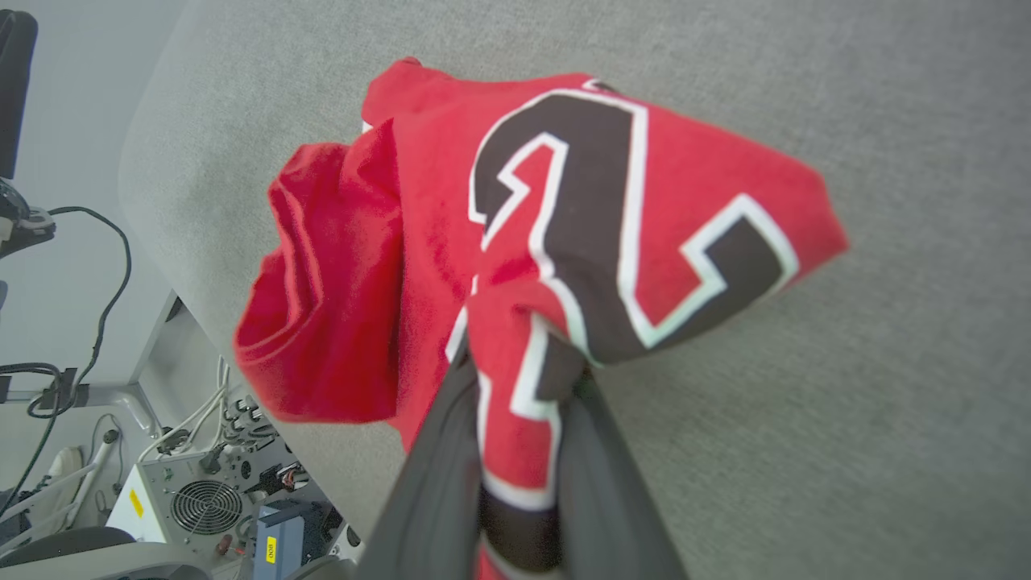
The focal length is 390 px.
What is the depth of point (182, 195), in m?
0.350
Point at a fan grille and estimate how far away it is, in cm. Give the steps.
Pixel: (206, 508)
Edge pixels: (207, 480), (207, 535)
Size in the image = 535 - 480 = 55 px
Physical size: about 8.0 cm
Distance from the camera = focal length * physical size / size in the image = 390 * 8.0 / 55 = 56.7 cm
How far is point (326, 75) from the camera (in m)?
0.268
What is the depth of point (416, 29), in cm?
23.5
